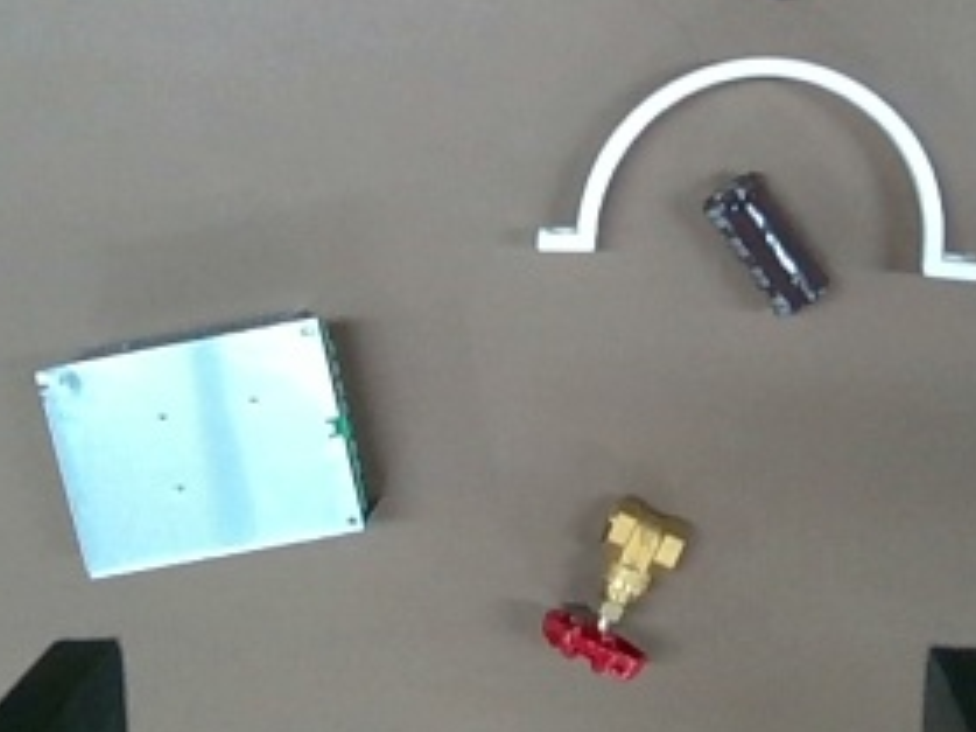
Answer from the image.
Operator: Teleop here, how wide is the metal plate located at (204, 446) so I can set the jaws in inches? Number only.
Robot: 5.2
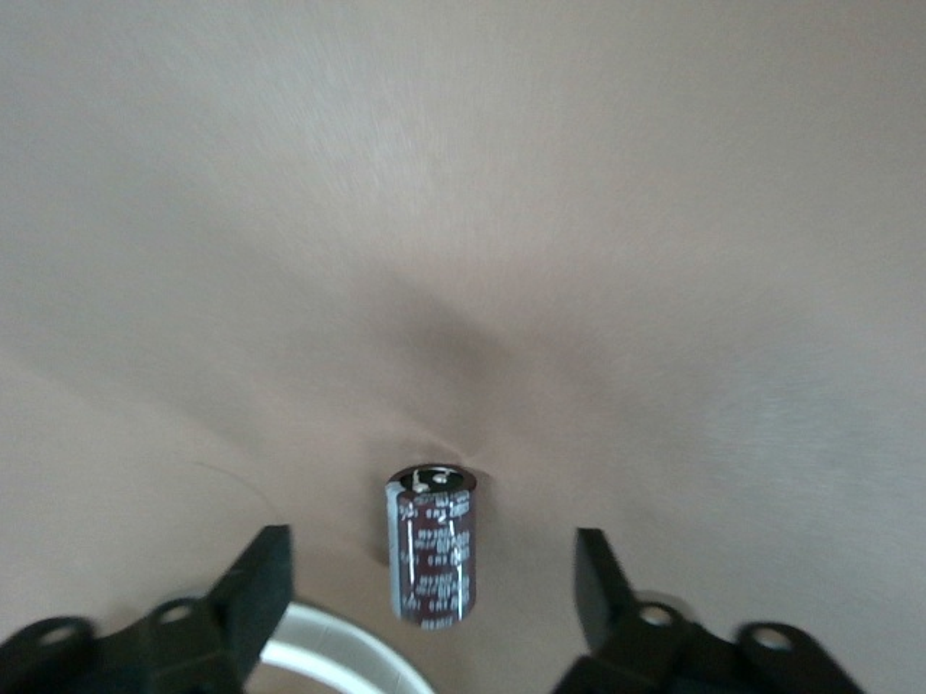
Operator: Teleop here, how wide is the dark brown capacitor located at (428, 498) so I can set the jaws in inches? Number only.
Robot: 1.1
